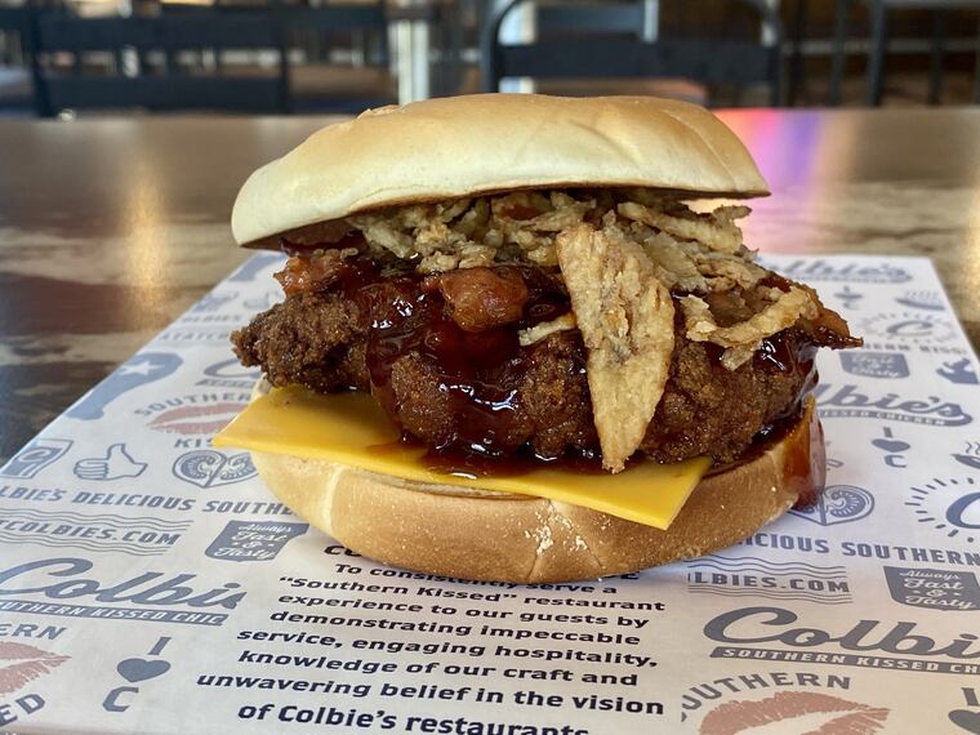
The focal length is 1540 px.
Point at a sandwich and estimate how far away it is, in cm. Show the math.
Location: (525, 337)
Endpoints: (236, 239), (814, 383)
Span in the image = sqrt((814 - 236)**2 + (383 - 239)**2) = 596 px
Actual span ~ 11.8 cm
Depth = focal length * actual span / span in the image = 1540 * 11.8 / 596 = 30.5 cm
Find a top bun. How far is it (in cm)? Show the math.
Location: (494, 156)
Endpoints: (243, 187), (734, 137)
Span in the image = sqrt((734 - 243)**2 + (187 - 137)**2) = 494 px
Actual span ~ 9.7 cm
Depth = focal length * actual span / span in the image = 1540 * 9.7 / 494 = 30.2 cm
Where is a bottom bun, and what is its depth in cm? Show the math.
Location: (538, 520)
Endpoints: (286, 504), (820, 489)
Span in the image = sqrt((820 - 286)**2 + (504 - 489)**2) = 534 px
Actual span ~ 10.5 cm
Depth = focal length * actual span / span in the image = 1540 * 10.5 / 534 = 30.3 cm
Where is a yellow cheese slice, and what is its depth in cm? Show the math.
Location: (383, 453)
Endpoints: (236, 418), (685, 499)
Span in the image = sqrt((685 - 236)**2 + (499 - 418)**2) = 456 px
Actual span ~ 9.2 cm
Depth = focal length * actual span / span in the image = 1540 * 9.2 / 456 = 31.1 cm
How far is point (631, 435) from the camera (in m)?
0.30
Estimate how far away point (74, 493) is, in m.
0.33
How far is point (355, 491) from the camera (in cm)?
30.8
